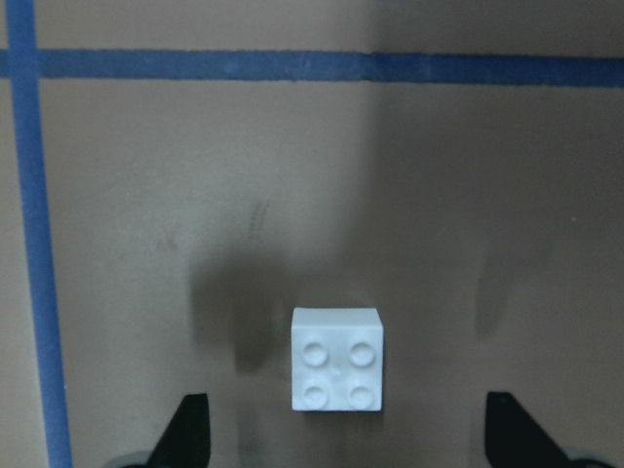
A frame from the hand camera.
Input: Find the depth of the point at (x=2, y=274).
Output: I'd estimate 17.8 cm.
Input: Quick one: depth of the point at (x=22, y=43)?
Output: 16.2 cm.
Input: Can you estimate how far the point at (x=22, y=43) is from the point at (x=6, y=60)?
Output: Around 0.9 cm.
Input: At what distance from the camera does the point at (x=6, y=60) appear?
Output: Maybe 16.3 cm.
